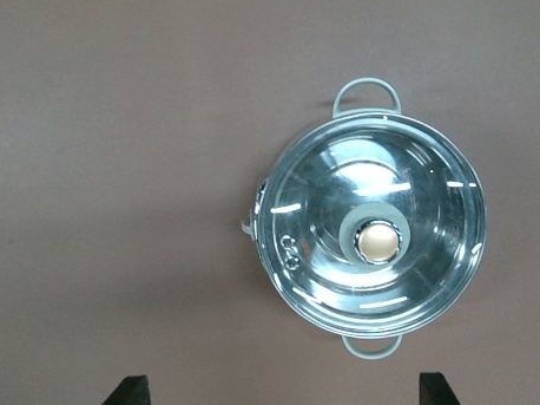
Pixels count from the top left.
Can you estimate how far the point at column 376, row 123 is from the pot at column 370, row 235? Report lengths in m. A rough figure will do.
0.14 m
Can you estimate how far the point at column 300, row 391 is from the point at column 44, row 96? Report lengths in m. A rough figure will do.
0.53 m
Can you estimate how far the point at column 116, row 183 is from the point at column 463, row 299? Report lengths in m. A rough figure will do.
0.50 m
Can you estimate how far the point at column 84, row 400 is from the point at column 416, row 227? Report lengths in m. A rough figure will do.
0.53 m
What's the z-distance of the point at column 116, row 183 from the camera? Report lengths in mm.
631 mm
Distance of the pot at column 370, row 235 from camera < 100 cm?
yes
